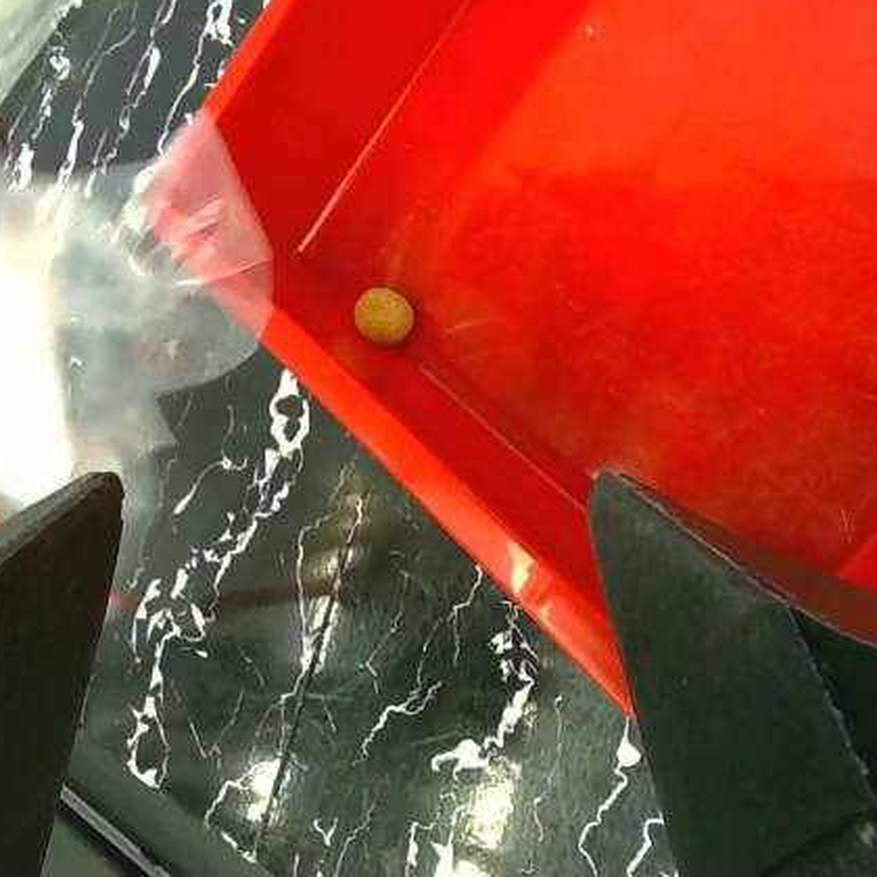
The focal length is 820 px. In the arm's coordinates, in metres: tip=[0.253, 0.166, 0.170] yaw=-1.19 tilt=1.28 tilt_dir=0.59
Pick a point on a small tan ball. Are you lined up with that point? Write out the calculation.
Small tan ball: at (381, 314)
Spot straight below the gripper: (528, 543)
Gap right in the picture: about -0.078 m
Gap up in the picture: about 0.103 m
Picture right, in the arm's axes = (cos(yaw), sin(yaw)) = (cos(-1.19), sin(-1.19)) = (0.372, -0.928)
Picture up, in the arm's axes = (-sin(yaw), cos(yaw)) = (0.928, 0.372)
Move = gap right * picture right + gap up * picture up = -0.078 * (0.372, -0.928) + 0.103 * (0.928, 0.372) = (0.067, 0.111) m
Goal = tip + move = (0.253, 0.166) + (0.067, 0.111) = (0.320, 0.277) m
Length of the move = sqrt(0.067^2 + 0.111^2) = 0.130 m
Lined up (within 0.02 m)? 0.130 >= 0.02, so no
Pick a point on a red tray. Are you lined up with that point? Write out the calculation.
Red tray: at (690, 188)
Spot straight below the gripper: (528, 543)
Gap right in the picture: about 0.039 m
Gap up in the picture: about 0.128 m
Picture right, in the arm's axes = (cos(yaw), sin(yaw)) = (cos(-1.19), sin(-1.19)) = (0.372, -0.928)
Picture up, in the arm's axes = (-sin(yaw), cos(yaw)) = (0.928, 0.372)
Move = gap right * picture right + gap up * picture up = 0.039 * (0.372, -0.928) + 0.128 * (0.928, 0.372) = (0.133, 0.011) m
Goal = tip + move = (0.253, 0.166) + (0.133, 0.011) = (0.386, 0.177) m
Length of the move = sqrt(0.133^2 + 0.011^2) = 0.133 m
Lined up (within 0.02 m)? 0.133 >= 0.02, so no
